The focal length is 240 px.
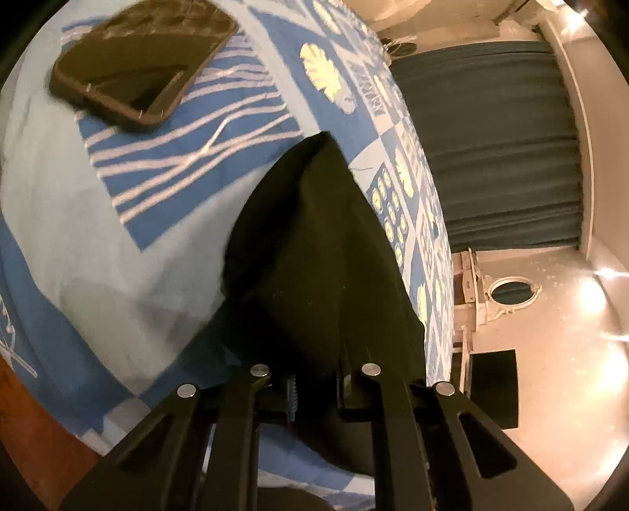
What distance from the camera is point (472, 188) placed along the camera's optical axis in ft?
8.010

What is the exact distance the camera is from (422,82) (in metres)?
1.930

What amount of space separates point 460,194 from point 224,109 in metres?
3.189

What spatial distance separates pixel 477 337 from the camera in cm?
217.4

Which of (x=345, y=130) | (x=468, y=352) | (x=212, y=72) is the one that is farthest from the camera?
(x=468, y=352)

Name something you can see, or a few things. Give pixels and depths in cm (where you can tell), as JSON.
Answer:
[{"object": "dark phone", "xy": [141, 66]}, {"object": "bed", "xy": [118, 220], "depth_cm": 6.5}, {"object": "black pants", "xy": [315, 252], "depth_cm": 10.9}, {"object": "curtain", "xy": [490, 145], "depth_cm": 201.8}]

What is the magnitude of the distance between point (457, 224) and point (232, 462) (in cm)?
341.6

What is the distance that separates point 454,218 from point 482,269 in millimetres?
893

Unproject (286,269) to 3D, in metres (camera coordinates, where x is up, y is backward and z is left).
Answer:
(-0.003, -0.098, 0.011)

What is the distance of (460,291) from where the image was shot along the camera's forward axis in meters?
2.378

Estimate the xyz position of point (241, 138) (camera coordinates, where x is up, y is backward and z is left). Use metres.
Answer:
(0.072, -0.121, 0.042)

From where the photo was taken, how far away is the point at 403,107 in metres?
1.006

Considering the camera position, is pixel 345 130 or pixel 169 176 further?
pixel 345 130

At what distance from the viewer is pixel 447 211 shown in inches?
108.68

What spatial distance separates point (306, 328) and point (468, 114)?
10.055 feet

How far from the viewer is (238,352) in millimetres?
103

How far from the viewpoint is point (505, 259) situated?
2797 millimetres

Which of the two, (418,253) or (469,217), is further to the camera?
(469,217)
